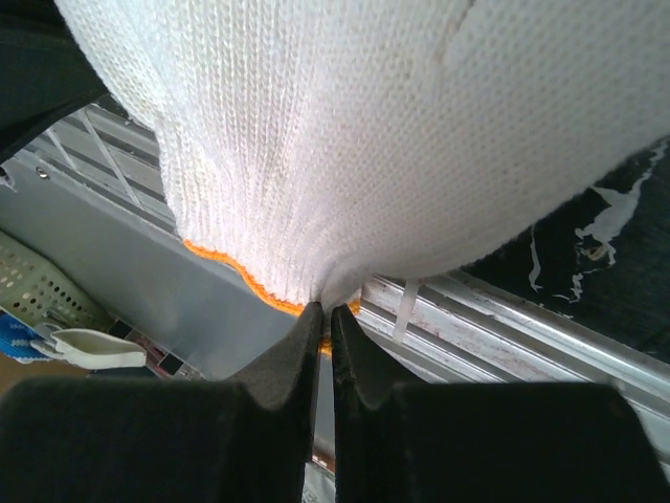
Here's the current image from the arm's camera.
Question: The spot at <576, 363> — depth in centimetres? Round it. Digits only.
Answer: 13

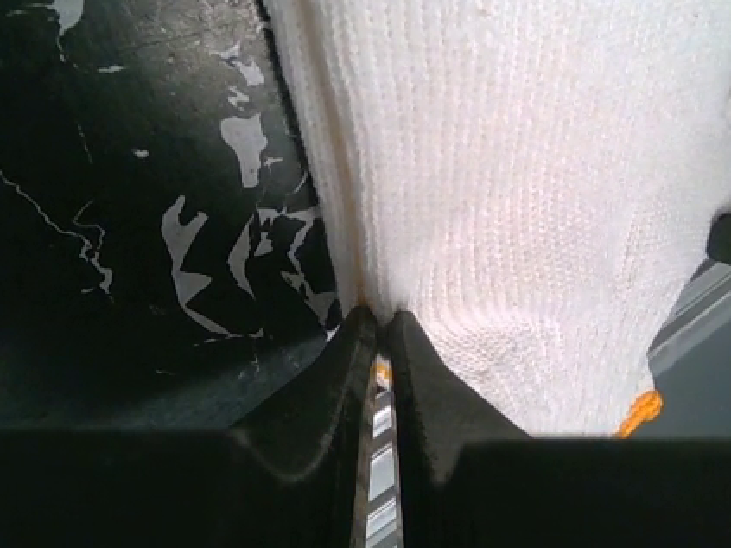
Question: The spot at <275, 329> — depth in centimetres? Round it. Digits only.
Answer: 14

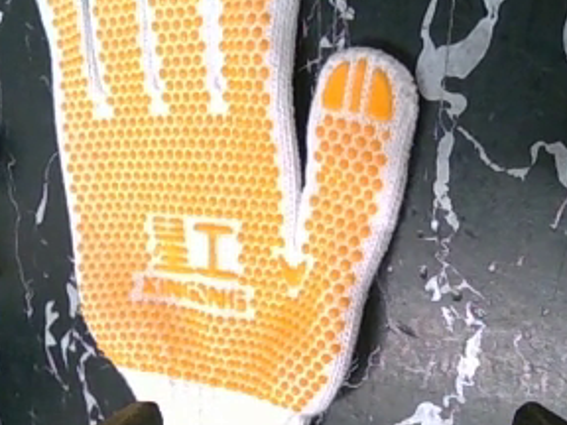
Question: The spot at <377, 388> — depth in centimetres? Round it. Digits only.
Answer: 23

